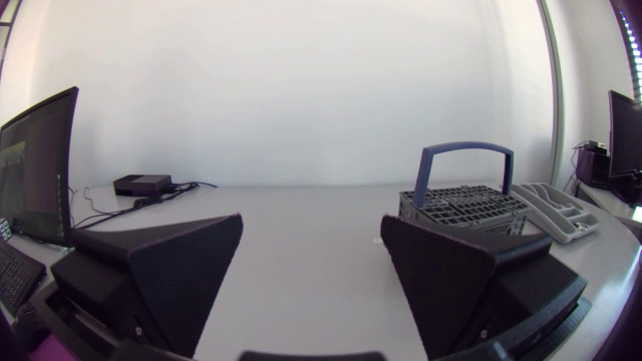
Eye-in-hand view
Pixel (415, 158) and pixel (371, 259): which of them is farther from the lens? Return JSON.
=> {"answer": "pixel (415, 158)"}
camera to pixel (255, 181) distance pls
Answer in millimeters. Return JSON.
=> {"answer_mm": 817}
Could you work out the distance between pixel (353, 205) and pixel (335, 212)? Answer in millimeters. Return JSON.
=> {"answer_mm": 72}
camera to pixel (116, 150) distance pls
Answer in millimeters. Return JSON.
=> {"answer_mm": 785}
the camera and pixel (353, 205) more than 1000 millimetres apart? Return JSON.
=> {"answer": false}
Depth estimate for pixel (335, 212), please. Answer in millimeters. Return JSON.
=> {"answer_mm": 594}
